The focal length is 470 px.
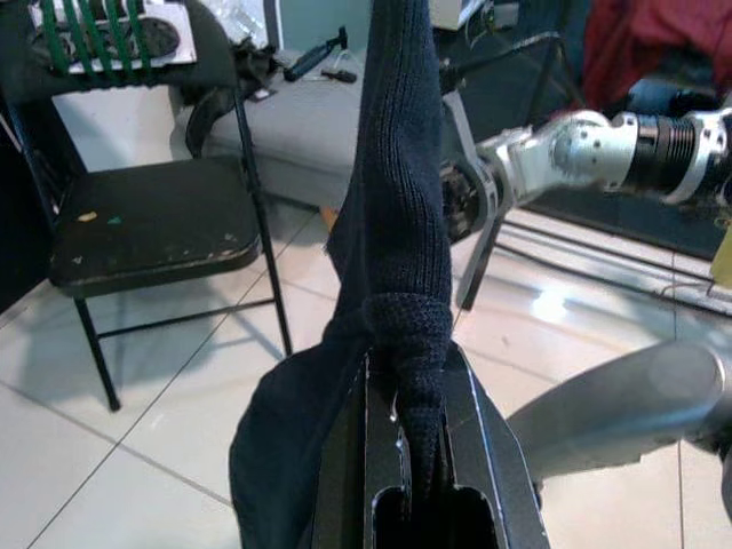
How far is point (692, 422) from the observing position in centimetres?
37.7

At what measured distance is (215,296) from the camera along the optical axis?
1.098 m

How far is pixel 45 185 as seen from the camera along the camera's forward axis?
33.43 inches

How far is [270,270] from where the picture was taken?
3.142 ft

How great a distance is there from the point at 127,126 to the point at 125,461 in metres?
0.720

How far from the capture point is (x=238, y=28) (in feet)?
4.044

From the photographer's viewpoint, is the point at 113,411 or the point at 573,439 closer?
the point at 573,439

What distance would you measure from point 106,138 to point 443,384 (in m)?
1.137

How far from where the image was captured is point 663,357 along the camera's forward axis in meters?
0.407

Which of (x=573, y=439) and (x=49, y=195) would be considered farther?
(x=49, y=195)

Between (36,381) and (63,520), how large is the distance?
308 mm

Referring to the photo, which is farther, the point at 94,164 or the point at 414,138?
the point at 94,164

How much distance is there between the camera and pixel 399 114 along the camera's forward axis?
9.2cm

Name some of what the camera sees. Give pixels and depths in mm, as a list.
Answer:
- garment [400, 229]: 87 mm

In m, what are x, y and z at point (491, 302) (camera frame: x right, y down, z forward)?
(0.332, 0.077, 1.201)

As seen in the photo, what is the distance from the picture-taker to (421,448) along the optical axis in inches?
2.83

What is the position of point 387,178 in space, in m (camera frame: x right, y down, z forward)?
(0.004, -0.018, 0.088)

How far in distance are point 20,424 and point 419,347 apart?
44.36 inches
